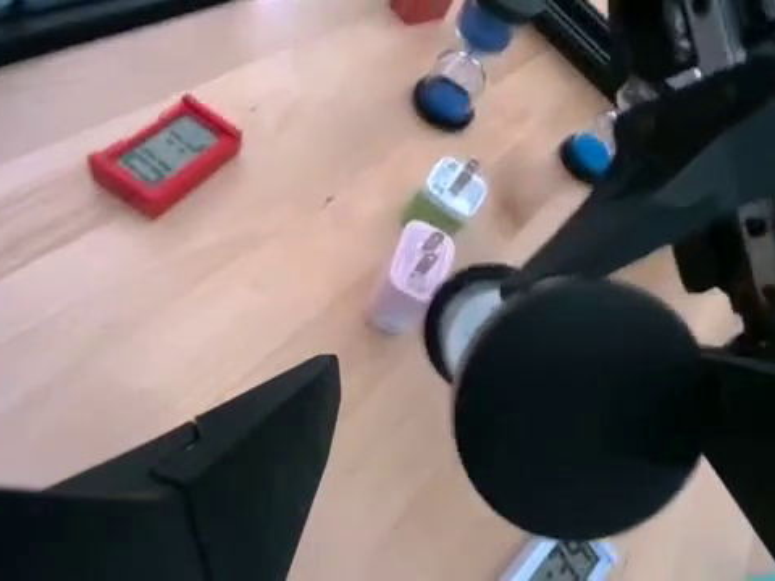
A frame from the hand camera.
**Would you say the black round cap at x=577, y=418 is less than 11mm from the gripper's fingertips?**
no

